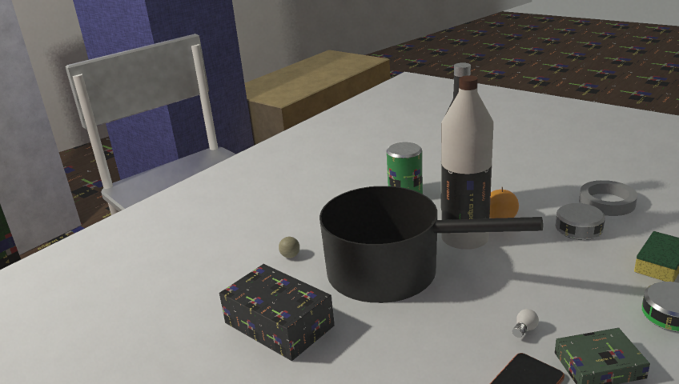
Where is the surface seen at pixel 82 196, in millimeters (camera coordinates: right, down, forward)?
(-1210, 21, 2953)

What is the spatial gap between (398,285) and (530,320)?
21.1 centimetres

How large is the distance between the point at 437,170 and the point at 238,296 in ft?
2.120

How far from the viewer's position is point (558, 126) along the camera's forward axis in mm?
1617

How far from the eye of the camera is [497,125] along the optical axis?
1656 mm

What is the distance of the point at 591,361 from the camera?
0.844m

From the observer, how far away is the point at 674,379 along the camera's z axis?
842mm

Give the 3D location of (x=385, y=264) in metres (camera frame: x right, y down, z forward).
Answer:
(0.073, 0.115, 0.995)

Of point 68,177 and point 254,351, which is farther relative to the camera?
point 68,177

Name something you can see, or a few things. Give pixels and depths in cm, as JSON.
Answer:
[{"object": "box", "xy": [601, 358], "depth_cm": 84.8}]

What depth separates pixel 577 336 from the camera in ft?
2.914

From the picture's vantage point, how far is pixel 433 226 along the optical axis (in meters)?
1.021

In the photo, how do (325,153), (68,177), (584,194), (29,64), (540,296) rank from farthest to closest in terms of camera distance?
(68,177) > (29,64) > (325,153) > (584,194) > (540,296)

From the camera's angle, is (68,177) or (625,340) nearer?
(625,340)

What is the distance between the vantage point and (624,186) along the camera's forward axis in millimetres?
1266

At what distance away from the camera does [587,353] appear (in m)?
0.858

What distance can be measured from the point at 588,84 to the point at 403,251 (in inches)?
126.73

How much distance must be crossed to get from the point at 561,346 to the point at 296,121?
1.758 metres
